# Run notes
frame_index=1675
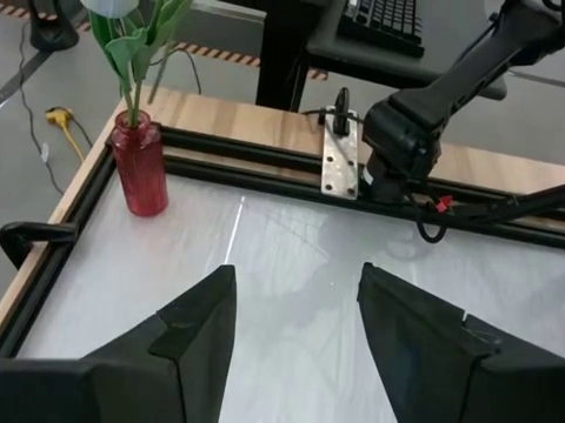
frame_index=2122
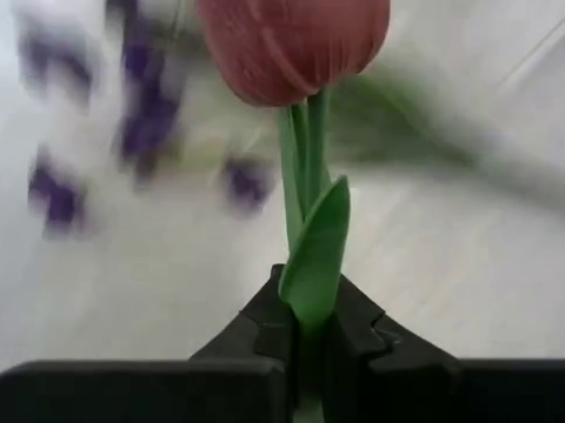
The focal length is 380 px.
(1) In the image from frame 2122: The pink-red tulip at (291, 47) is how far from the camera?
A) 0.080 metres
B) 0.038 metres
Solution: A
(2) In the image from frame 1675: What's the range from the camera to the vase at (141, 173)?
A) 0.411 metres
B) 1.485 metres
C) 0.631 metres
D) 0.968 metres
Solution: A
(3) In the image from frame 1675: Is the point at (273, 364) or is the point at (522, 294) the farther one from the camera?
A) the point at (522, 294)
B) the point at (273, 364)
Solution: A
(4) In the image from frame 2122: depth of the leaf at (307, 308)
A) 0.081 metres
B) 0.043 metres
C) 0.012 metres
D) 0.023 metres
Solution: A
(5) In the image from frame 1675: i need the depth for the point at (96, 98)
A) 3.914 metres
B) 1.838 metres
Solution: B
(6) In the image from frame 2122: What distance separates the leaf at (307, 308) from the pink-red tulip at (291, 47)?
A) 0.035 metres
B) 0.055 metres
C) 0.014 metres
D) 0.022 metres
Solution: B
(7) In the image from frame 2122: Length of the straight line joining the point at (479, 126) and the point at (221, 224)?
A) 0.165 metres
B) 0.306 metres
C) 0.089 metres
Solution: A
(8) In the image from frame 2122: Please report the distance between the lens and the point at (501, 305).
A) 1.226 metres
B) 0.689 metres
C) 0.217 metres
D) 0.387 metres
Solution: C
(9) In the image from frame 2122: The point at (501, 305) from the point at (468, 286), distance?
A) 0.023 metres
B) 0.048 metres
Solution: A
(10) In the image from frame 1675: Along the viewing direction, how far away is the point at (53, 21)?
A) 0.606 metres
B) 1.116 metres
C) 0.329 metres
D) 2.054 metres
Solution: D
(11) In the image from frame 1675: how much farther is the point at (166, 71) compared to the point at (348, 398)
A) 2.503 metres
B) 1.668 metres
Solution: B
